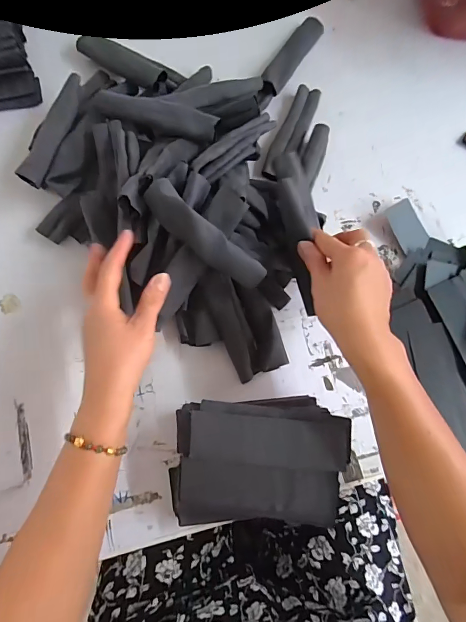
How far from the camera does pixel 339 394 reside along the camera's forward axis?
1.450 ft

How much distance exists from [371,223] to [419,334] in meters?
0.16

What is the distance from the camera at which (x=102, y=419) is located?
0.32 meters

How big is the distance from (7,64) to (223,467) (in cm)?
59.3

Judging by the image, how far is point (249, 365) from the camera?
0.43 meters

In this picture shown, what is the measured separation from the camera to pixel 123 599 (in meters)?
0.41

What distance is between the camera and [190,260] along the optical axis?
15.73 inches

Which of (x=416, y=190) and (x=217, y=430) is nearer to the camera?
(x=217, y=430)

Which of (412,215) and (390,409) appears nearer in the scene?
(390,409)

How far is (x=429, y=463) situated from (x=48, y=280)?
1.490ft

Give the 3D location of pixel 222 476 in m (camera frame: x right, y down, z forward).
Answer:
(-0.011, 0.161, 0.366)

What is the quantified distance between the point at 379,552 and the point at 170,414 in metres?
0.31

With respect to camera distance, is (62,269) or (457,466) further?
(62,269)

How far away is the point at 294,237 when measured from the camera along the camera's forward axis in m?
0.41

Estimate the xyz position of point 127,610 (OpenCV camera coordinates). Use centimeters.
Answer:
(-11.5, 32.6, 40.9)

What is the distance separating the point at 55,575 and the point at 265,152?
1.651 ft

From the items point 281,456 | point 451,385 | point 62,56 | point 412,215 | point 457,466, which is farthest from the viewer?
point 62,56

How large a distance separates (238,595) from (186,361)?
25.0 centimetres

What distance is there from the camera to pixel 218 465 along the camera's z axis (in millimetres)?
367

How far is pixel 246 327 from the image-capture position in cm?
42.8

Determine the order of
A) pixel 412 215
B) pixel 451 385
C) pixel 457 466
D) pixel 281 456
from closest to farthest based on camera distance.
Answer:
1. pixel 457 466
2. pixel 281 456
3. pixel 451 385
4. pixel 412 215

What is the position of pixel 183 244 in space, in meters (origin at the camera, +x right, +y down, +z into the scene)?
(-0.053, -0.071, 0.399)

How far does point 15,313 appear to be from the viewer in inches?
18.02
